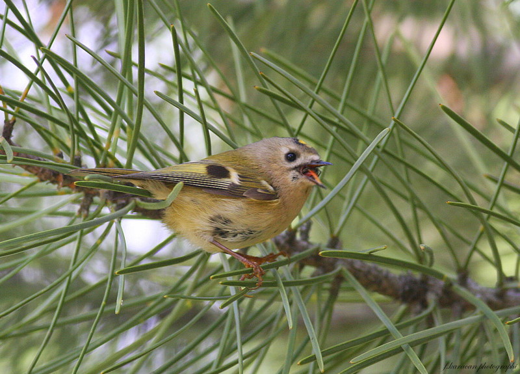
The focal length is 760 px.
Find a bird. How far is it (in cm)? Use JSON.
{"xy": [233, 195], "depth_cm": 26.3}
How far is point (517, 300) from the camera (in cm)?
25.3
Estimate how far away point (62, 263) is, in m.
0.336
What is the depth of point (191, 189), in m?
0.259
